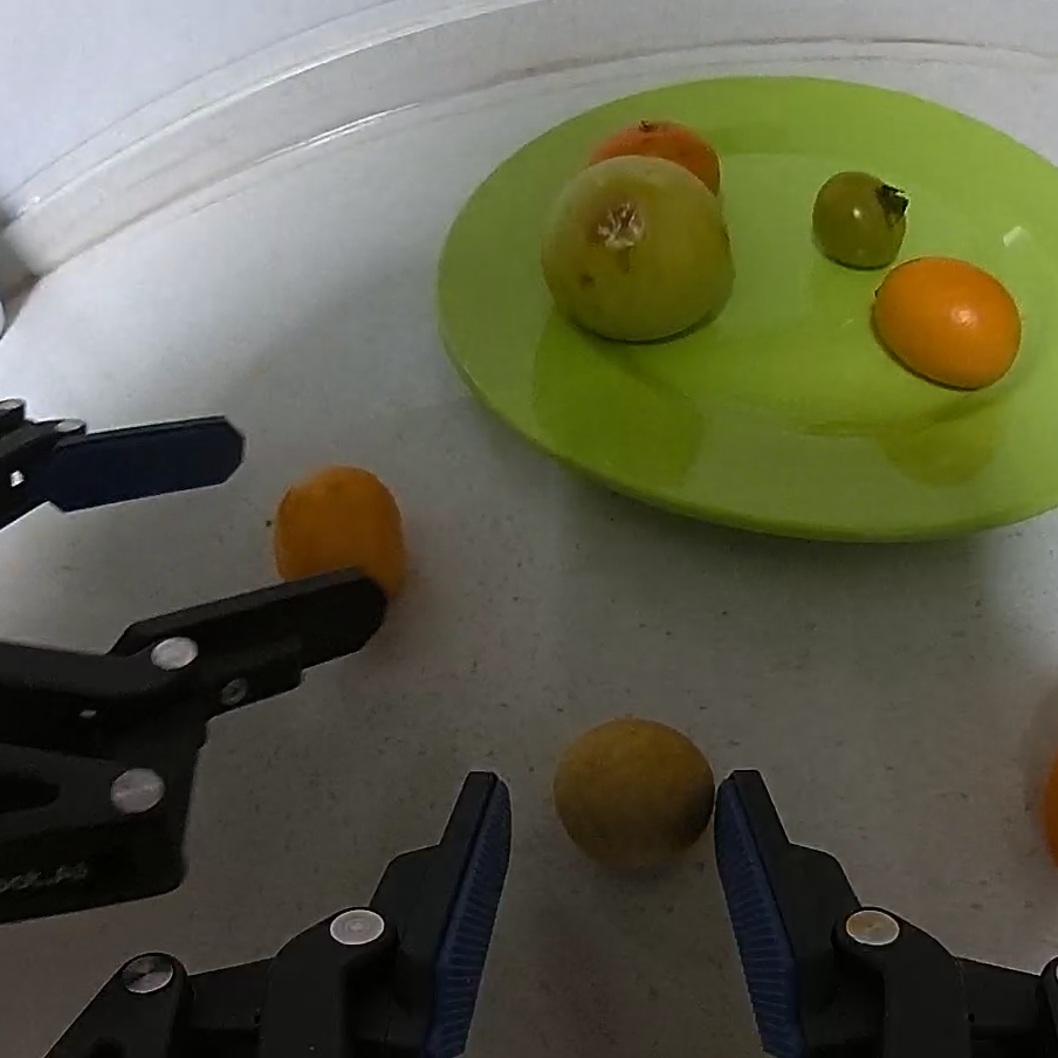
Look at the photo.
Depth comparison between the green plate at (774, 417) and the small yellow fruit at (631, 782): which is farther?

green plate

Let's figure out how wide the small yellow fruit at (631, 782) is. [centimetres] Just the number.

2.7

